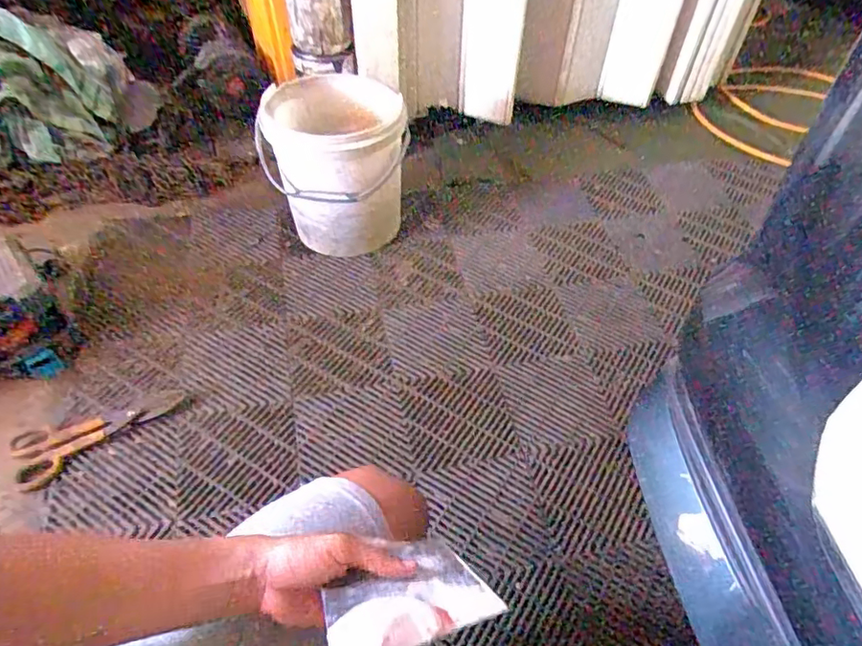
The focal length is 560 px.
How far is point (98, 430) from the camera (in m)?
0.993
